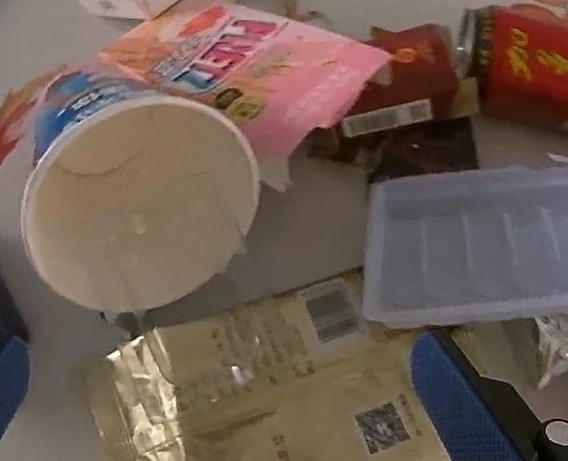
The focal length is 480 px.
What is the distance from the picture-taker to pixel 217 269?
0.21 m

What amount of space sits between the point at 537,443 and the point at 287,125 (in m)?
0.17

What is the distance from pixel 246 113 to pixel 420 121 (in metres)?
0.10

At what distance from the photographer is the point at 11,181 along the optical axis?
10.60 inches

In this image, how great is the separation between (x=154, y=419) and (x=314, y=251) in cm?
11.2

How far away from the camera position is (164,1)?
295mm

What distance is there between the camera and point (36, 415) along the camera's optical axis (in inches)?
8.01

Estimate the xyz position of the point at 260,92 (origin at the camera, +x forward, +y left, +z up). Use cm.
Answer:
(22.3, 1.1, 6.6)

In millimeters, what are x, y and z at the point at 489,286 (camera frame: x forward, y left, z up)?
(189, -87, -24)

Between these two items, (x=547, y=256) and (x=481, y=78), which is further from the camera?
(x=481, y=78)

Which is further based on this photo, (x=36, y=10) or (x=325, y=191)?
(x=36, y=10)

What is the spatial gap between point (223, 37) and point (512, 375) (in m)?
0.24

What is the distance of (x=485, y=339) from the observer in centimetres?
21.5

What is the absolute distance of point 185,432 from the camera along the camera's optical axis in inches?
7.25

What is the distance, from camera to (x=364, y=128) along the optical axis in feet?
0.81

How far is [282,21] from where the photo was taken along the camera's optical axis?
9.99 inches

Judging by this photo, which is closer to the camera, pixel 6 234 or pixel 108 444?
pixel 108 444
